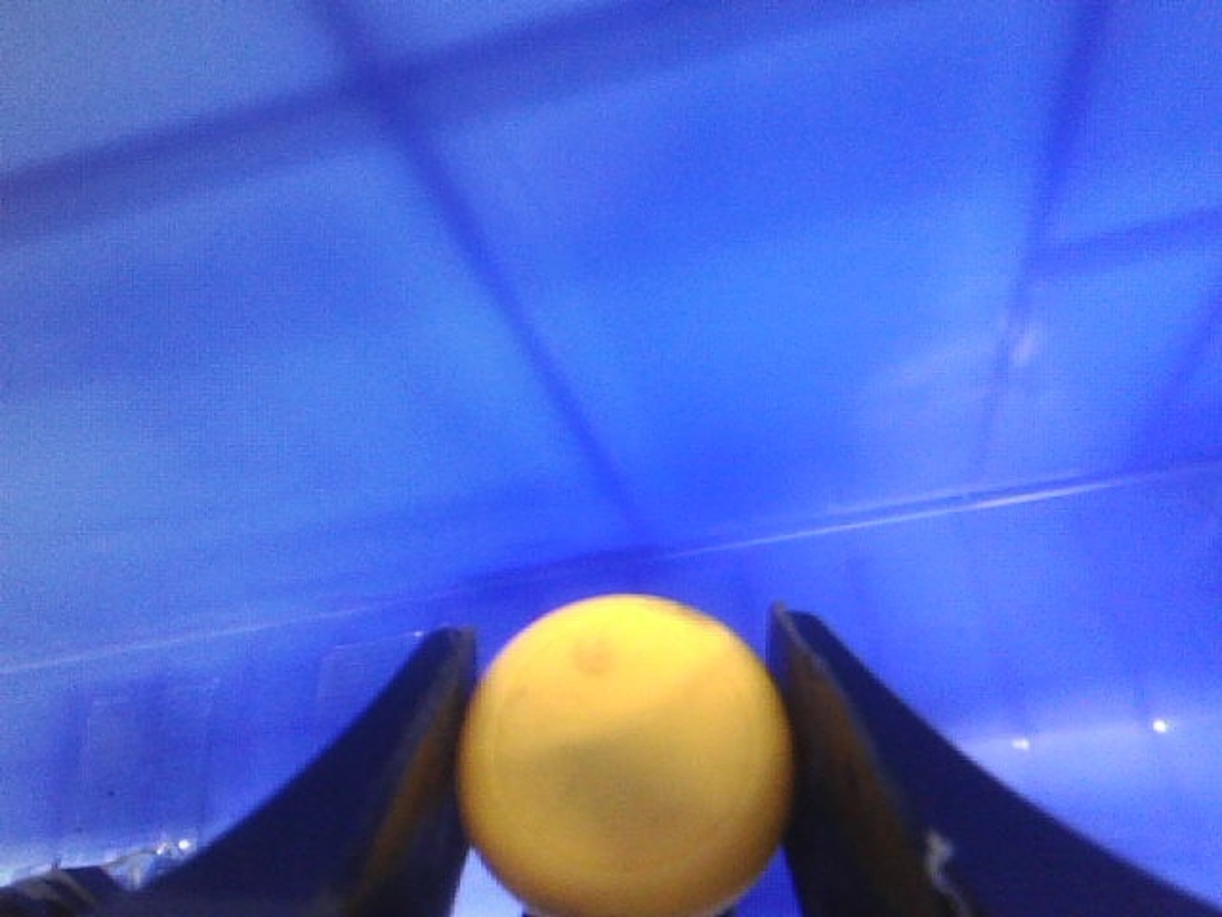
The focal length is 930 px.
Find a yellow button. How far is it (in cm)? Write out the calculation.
Pixel: (625, 755)
Opposite edges: (461, 755), (791, 755)
Size in the image = 791 - 461 = 330 px
Real size ≈ 3.4 cm
Distance from the camera = focal length · real size / size in the image = 930 · 3.4 / 330 = 9.6 cm
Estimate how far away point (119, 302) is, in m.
0.109
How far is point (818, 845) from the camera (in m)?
0.095
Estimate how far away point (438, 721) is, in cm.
9.1
